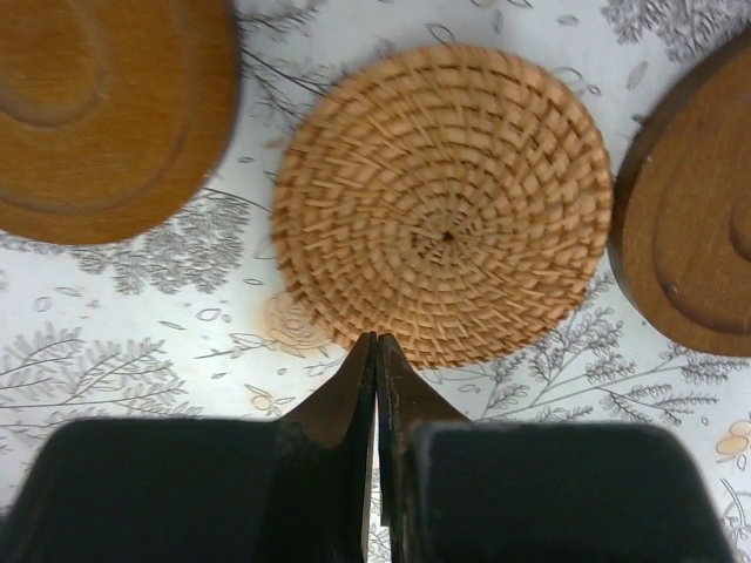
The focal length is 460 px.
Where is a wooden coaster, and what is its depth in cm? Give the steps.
Location: (682, 222)
Endpoints: (680, 81), (680, 343)
Apparent size = 343 - 81 = 262 px
Real size ≈ 8.4 cm
Distance from the camera = focal length × real size / apparent size = 460 × 8.4 / 262 = 14.7 cm
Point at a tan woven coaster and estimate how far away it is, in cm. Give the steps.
Location: (444, 194)
Endpoints: (284, 161), (604, 249)
Apparent size = √((604 - 284)² + (249 - 161)²) = 332 px
Real size ≈ 10.3 cm
Distance from the camera = focal length × real size / apparent size = 460 × 10.3 / 332 = 14.3 cm
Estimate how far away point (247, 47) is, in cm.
12.4
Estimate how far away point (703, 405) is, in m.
0.184
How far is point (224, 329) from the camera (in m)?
0.168
